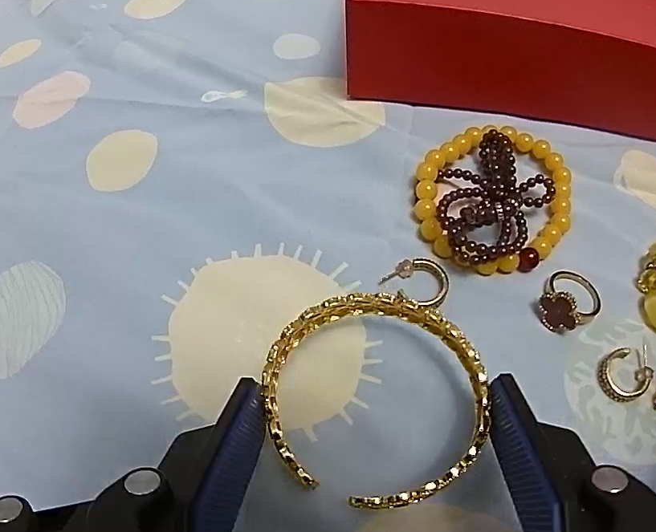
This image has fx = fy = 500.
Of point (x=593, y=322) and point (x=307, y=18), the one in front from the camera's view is point (x=593, y=322).
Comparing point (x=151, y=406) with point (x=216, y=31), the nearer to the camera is point (x=151, y=406).
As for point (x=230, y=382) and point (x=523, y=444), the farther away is point (x=230, y=382).
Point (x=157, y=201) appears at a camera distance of 17.8 cm.
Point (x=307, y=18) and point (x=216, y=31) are 5.0 cm apart.
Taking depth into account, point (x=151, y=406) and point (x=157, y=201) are 7.9 cm apart.
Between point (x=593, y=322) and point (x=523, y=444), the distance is 7.5 cm.
